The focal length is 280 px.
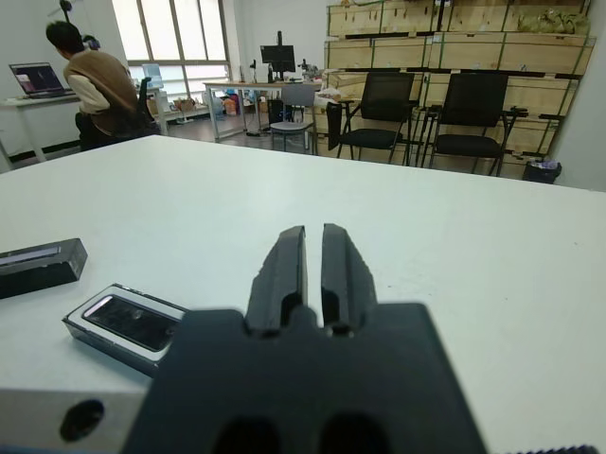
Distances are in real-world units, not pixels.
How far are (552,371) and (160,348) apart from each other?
286 millimetres

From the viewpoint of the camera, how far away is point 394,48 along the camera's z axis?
2617mm

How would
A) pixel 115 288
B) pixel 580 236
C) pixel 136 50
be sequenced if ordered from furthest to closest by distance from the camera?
pixel 136 50
pixel 580 236
pixel 115 288

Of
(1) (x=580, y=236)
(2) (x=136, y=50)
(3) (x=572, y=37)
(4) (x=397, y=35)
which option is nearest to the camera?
(1) (x=580, y=236)

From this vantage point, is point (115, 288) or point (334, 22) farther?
point (334, 22)

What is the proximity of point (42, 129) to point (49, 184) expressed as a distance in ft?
11.649

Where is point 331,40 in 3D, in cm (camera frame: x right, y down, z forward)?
(20.0, -209.9, 289.7)

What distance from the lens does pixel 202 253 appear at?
1.131 ft

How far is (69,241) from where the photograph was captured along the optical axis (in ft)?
1.027

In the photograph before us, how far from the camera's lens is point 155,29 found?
13.177ft

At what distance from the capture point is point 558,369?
8.09 inches

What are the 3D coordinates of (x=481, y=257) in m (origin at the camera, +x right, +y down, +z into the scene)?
(0.203, 0.018, 0.337)

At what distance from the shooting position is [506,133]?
2147 millimetres

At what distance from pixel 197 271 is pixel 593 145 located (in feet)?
9.083

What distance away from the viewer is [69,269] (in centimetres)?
28.8

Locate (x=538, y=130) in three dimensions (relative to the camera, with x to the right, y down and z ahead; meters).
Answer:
(1.808, -0.897, 2.221)

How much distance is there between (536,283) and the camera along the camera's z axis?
294 mm

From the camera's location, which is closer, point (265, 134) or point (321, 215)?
point (321, 215)

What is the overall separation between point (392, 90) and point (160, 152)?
224.0 cm

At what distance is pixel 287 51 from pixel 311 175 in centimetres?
371.0

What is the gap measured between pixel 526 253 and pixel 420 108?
8.257ft

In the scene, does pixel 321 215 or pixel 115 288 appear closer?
pixel 115 288

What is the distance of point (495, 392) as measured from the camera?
0.629 feet
